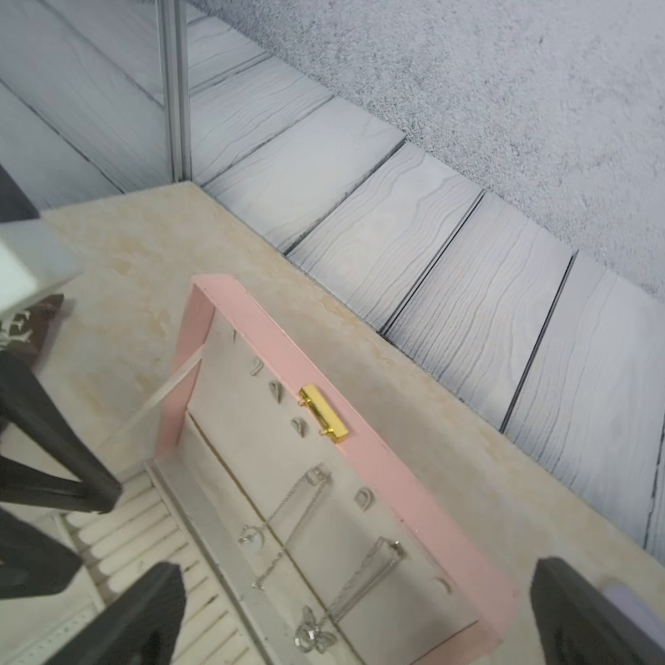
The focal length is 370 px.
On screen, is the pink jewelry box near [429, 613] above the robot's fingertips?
no
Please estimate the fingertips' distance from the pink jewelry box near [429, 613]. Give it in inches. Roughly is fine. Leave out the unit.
4
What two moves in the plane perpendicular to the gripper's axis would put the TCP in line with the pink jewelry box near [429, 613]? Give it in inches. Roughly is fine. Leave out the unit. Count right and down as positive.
(1, 4)
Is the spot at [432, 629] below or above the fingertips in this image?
below
